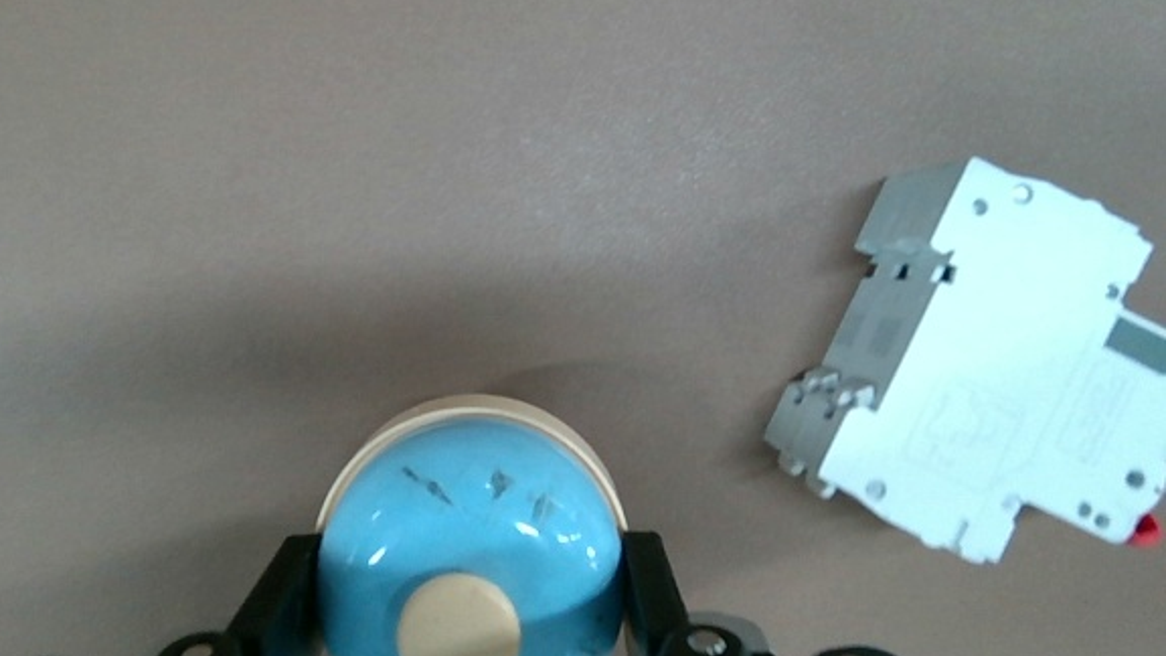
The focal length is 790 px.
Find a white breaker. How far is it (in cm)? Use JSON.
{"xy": [974, 363], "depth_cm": 16.0}
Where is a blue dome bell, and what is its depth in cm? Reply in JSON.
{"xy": [468, 606], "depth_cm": 12.7}
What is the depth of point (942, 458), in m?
0.16
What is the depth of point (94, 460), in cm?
18.8
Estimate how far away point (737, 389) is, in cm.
19.3
